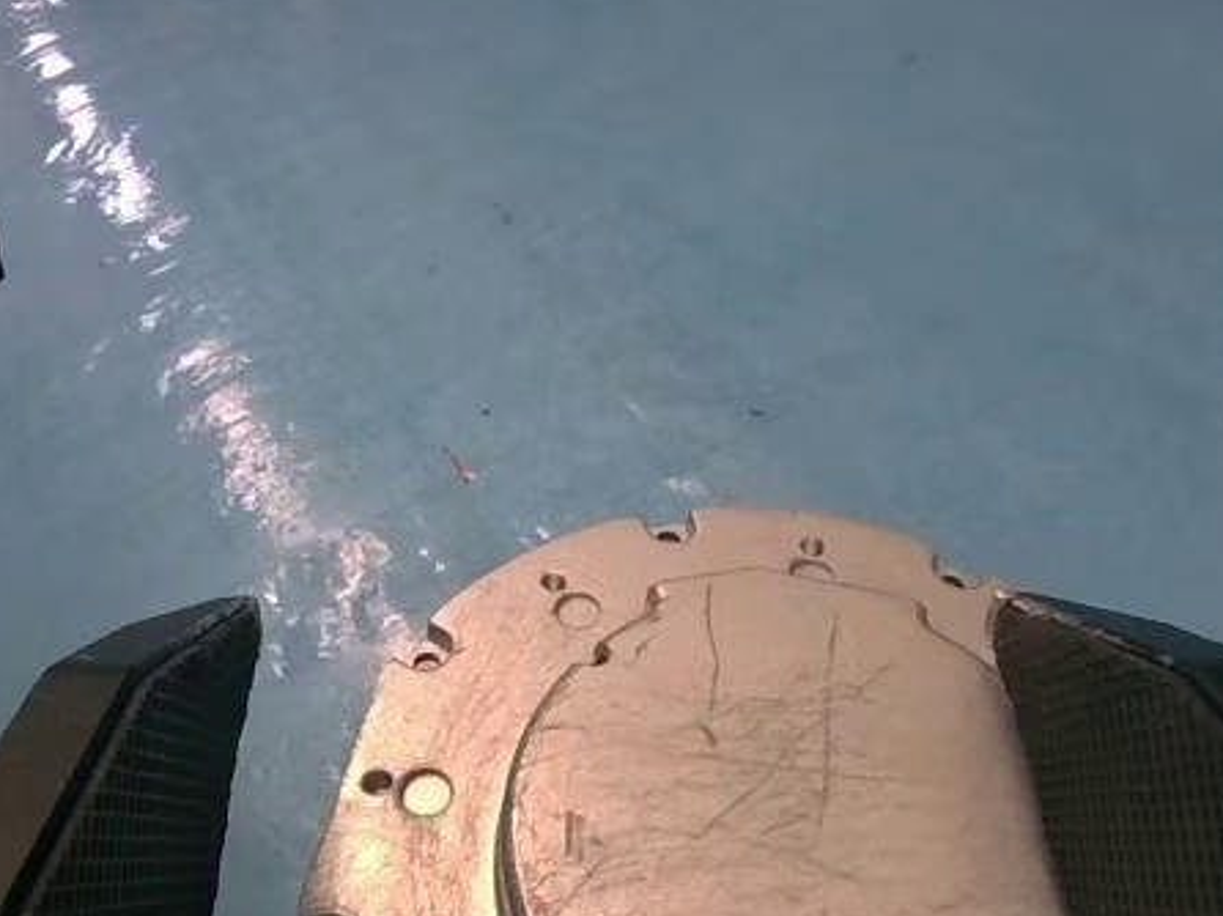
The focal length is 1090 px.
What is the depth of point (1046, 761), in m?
0.092
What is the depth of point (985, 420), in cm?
21.5
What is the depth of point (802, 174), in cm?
27.4
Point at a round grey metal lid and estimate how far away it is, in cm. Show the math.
Position in the image: (684, 881)
Edge pixels: (324, 837), (1037, 837)
Size in pixels = 1037 − 324 = 713 px
Physical size ≈ 6.3 cm
Depth = focal length × physical size ÷ size in pixels = 1090 × 6.3 ÷ 713 = 9.6 cm
